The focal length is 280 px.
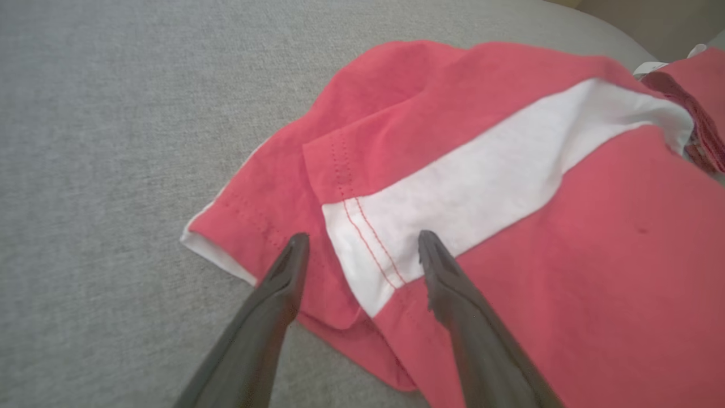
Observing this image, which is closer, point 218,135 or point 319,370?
point 319,370

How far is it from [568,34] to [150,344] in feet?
1.528

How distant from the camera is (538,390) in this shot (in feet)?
0.175

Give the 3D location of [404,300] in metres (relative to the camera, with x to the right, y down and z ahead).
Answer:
(0.015, 0.030, 0.100)

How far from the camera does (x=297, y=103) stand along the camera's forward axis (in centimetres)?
14.4

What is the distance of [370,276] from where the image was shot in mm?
102

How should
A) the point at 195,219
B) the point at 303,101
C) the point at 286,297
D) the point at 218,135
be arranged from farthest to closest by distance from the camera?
the point at 303,101 > the point at 218,135 > the point at 195,219 > the point at 286,297

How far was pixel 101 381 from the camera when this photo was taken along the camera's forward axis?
0.079m

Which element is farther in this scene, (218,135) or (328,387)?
(218,135)

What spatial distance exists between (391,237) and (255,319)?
0.179 feet

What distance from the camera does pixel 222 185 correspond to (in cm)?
11.4

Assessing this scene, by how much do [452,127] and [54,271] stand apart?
149 mm

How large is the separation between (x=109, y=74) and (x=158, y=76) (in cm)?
2.2

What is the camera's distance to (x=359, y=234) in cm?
10.6

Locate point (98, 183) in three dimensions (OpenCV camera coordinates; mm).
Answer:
(-101, -13, 102)

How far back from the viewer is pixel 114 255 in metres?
0.093

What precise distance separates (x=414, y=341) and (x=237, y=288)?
0.067 metres

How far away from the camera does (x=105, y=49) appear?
0.130m

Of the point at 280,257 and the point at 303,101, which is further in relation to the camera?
the point at 303,101

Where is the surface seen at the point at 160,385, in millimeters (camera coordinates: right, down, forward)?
(-64, 53, 84)

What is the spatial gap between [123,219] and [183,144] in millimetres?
38

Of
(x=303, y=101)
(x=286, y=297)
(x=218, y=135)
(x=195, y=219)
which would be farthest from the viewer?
(x=303, y=101)

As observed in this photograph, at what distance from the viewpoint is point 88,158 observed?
0.342ft
